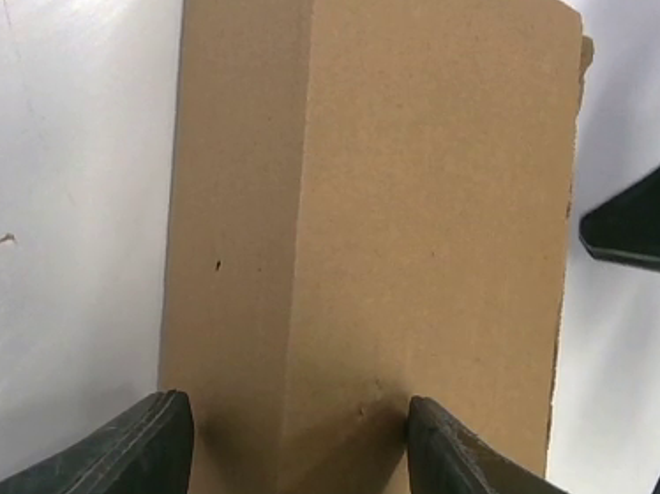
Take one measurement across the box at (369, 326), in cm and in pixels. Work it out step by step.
True size ≈ 10.2 cm
Opposite edges: (162, 313), (558, 339)
Apparent size = √((558 - 162)² + (339 - 313)²) = 397 px
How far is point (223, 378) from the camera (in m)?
0.14
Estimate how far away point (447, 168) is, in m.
0.15
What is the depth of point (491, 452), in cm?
10.5
